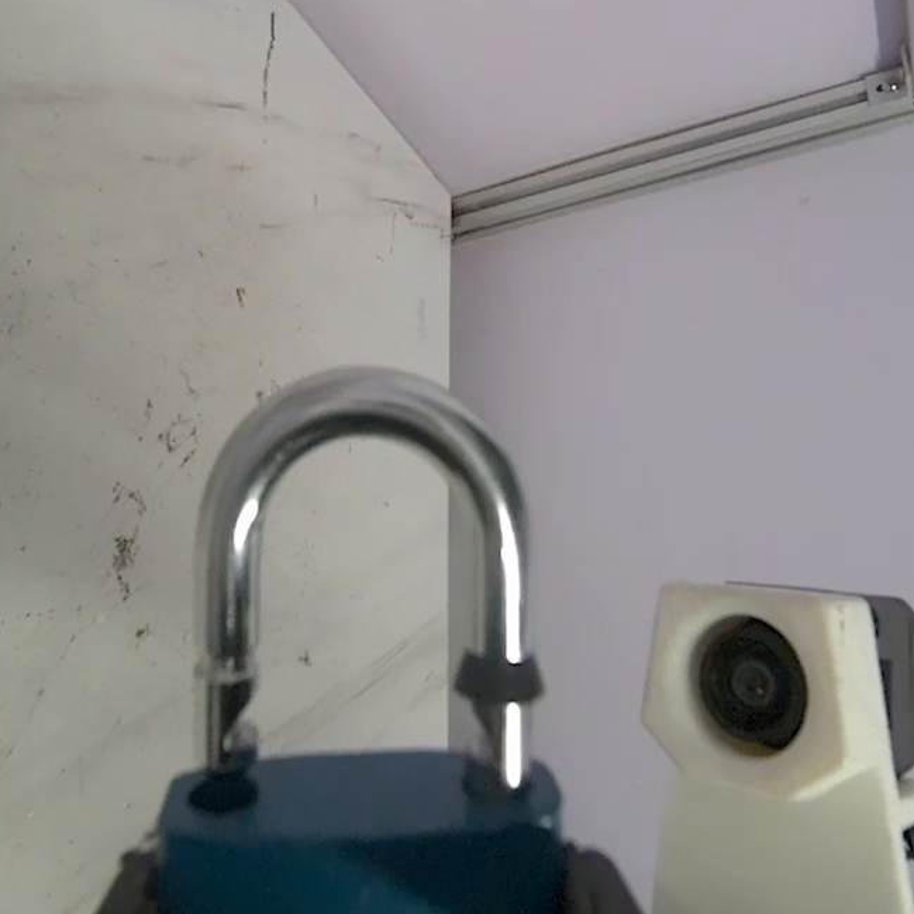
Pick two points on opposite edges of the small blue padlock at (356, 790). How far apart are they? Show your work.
True size ≈ 3.6 cm
Endpoints: (170, 788), (556, 793)
Size in the image = √((556 - 170)² + (793 - 788)²) = 386 px
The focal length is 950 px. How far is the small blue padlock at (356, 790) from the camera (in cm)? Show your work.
Distance from the camera = focal length · true size / size in the image = 950 · 3.6 / 386 = 8.9 cm
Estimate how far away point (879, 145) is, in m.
0.737
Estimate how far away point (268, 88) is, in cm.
61.2
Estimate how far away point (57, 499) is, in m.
0.412
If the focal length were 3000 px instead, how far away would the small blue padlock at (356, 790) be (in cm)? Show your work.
Distance from the camera = focal length · true size / size in the image = 3000 · 3.6 / 386 = 28.0 cm
